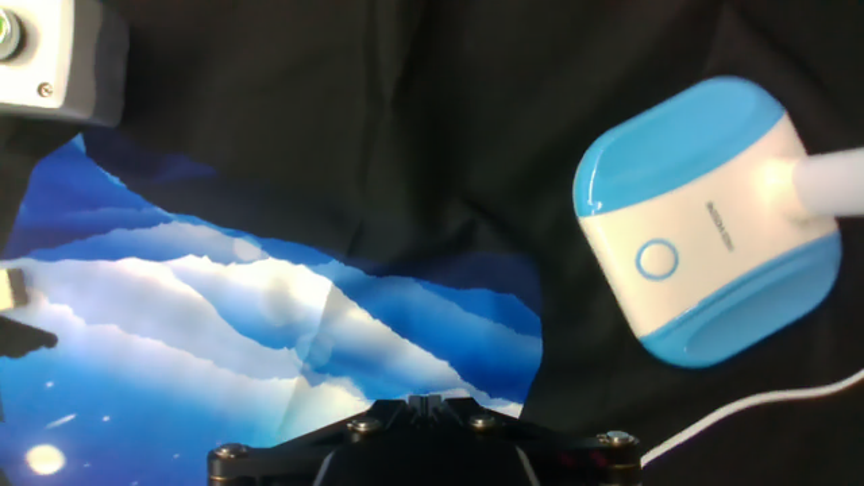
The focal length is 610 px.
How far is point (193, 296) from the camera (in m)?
0.402
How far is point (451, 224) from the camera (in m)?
0.410
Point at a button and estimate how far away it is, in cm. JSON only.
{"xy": [659, 259], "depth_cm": 39.6}
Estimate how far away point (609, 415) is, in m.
0.428
